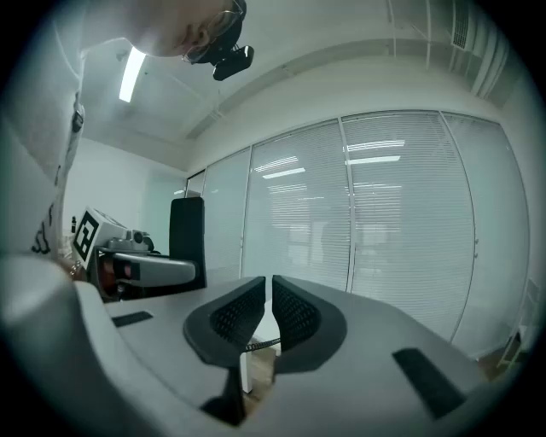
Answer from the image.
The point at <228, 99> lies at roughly 1.816 m from the camera.
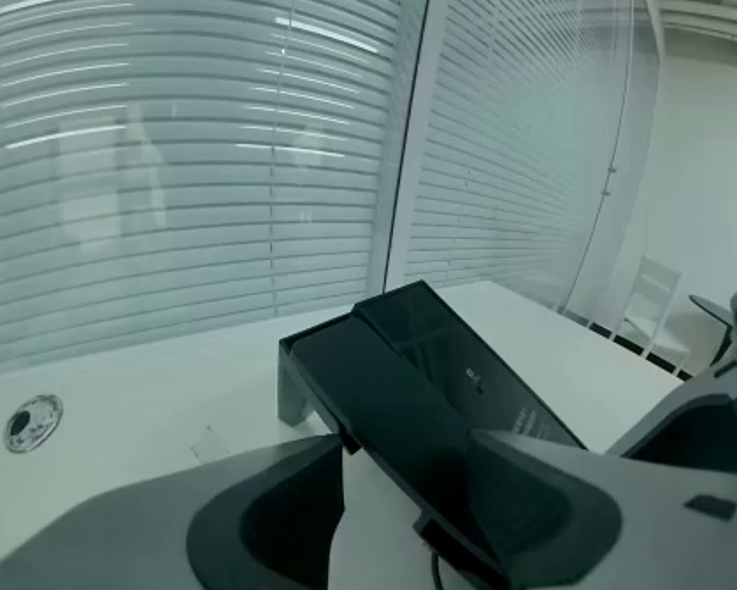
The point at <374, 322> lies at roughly 0.123 m from the camera.
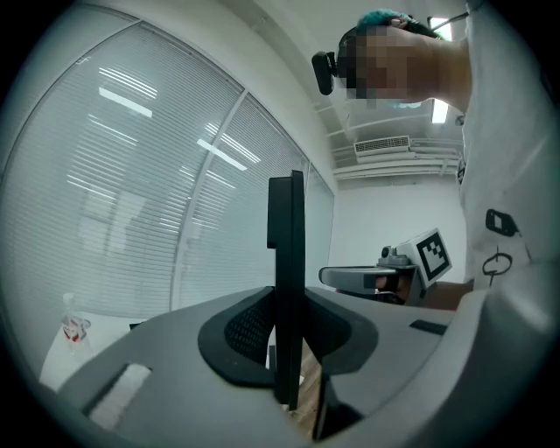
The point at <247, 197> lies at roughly 0.862 m from the camera.
